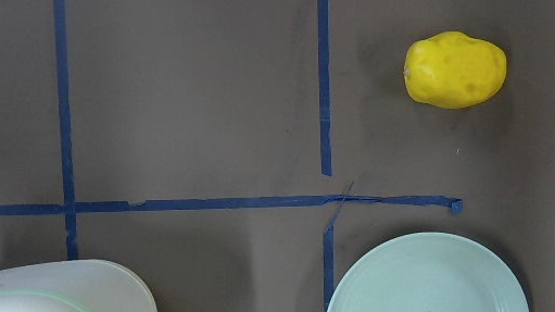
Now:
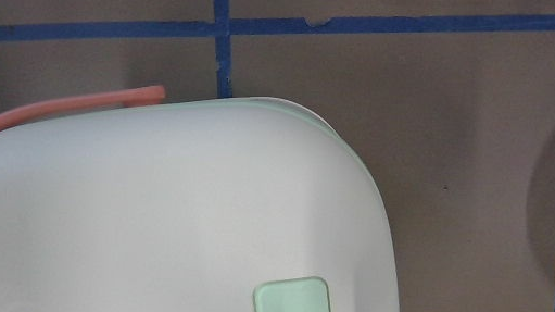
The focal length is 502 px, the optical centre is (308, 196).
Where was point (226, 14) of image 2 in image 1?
[72, 199]
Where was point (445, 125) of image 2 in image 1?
[231, 270]
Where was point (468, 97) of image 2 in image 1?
[245, 251]
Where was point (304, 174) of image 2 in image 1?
out of view
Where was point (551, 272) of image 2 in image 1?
out of view
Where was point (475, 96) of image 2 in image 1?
[249, 250]
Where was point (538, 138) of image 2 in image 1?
[296, 278]
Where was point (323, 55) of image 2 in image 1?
[141, 225]
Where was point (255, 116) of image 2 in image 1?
[25, 304]
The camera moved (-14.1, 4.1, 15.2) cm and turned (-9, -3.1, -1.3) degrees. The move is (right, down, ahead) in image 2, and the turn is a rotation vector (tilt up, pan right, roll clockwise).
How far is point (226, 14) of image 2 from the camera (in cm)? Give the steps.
In image 1: (72, 199)
Lens distortion: small
Corrected for the turn = (72, 199) rotated by (9, 3.1, 1.3) degrees = (103, 115)
Shift in x = 103 − 226 = -123 px
Pixels from centre = 103 − 308 = -205 px
Depth = (focal length × move right − pixels from centre × move ahead) / shift = (502 × (-14.1) − (-205) × 15.2) / (-123) = (-7078.2 − (-3116)) / (-123) = -3962.2 / (-123) = 32.2 cm
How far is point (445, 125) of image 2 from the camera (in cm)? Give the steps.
In image 1: (231, 270)
Lens distortion: small
Corrected for the turn = (231, 270) rotated by (9, 3.1, 1.3) degrees = (259, 189)
Shift in x = 259 − 445 = -186 px
Pixels from centre = 259 − 308 = -49 px
Depth = (focal length × move right − pixels from centre × move ahead) / shift = (502 × (-14.1) − (-49) × 15.2) / (-186) = (-7078.2 − (-744.8)) / (-186) = -6333.4 / (-186) = 34.1 cm
